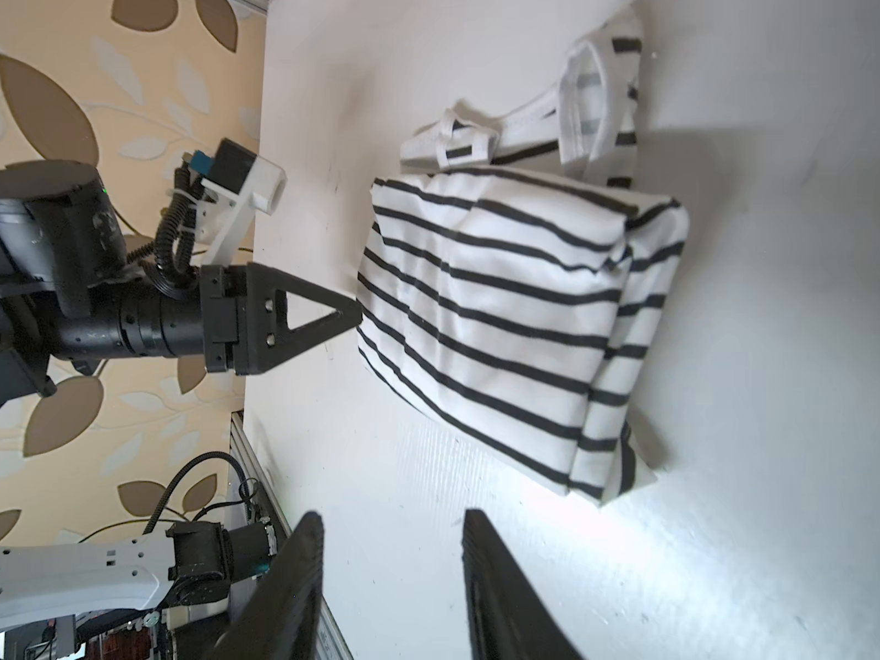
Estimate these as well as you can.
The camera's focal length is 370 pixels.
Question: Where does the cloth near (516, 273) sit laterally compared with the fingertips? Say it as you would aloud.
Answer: sixty millimetres right

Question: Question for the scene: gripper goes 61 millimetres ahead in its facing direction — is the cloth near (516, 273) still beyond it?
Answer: yes

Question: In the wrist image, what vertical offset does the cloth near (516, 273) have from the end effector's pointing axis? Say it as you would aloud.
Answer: thirty millimetres up

